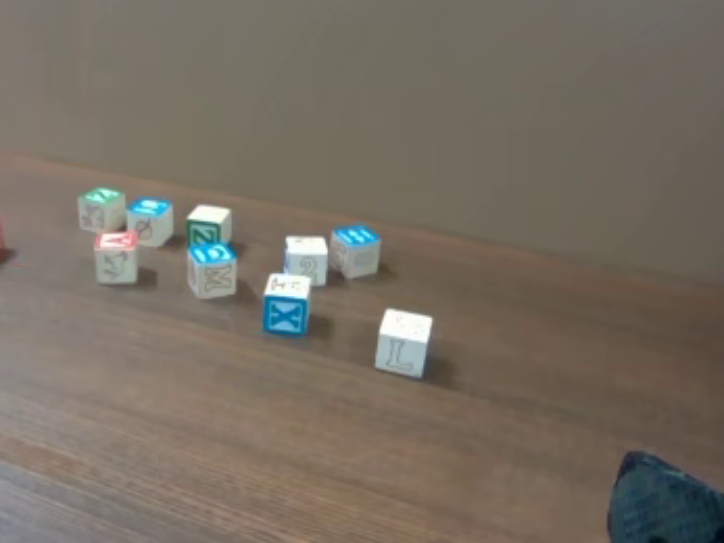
sideways move to the picture cube at pixel (405,328) (cm):
right: 7.3
the whitish double block at pixel (211,276) left or right of hand:
left
the pale cube at pixel (117,245) horizontal side vs hand:
left
